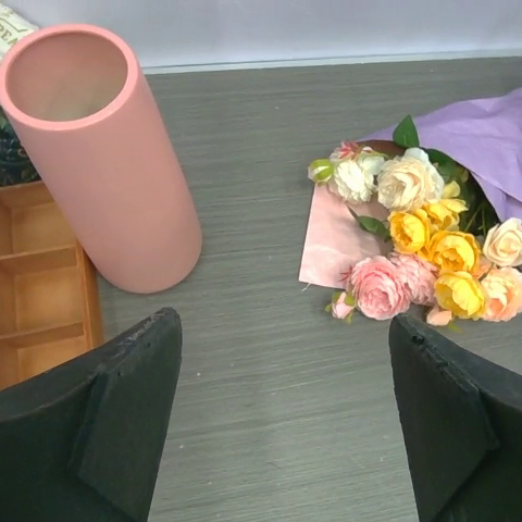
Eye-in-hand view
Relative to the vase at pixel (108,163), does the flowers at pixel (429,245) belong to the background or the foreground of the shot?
the background
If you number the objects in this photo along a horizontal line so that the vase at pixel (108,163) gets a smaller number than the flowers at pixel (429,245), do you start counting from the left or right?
left
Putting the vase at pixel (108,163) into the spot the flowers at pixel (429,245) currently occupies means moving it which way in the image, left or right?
right
